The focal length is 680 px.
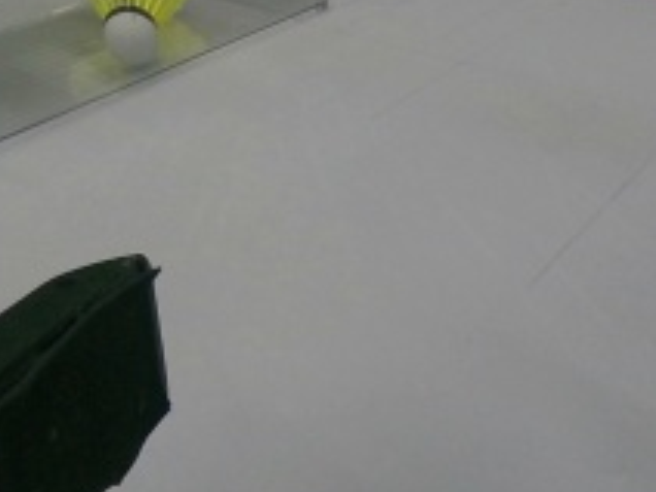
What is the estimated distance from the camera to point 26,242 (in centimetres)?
26.7

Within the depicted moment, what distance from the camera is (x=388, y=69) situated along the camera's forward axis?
349 millimetres

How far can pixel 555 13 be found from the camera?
15.11 inches

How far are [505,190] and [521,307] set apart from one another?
0.213ft

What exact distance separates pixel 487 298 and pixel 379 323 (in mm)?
34

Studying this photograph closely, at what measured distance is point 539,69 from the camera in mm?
327

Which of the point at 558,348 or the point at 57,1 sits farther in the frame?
the point at 57,1

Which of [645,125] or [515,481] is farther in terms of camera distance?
[645,125]

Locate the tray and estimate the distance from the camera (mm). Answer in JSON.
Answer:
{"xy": [72, 63], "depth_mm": 347}

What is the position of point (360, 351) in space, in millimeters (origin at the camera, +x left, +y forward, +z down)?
(-10, 196, 31)

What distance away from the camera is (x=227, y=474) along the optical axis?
170 mm

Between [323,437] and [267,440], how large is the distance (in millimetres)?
14

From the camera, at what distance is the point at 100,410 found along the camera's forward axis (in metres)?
0.080

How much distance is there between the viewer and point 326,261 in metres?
0.231

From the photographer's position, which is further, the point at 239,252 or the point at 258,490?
the point at 239,252

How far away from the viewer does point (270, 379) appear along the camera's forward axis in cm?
19.3

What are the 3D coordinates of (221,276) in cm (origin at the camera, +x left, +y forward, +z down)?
(3.4, 23.3, 1.1)

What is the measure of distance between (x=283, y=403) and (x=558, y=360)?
7.7 cm
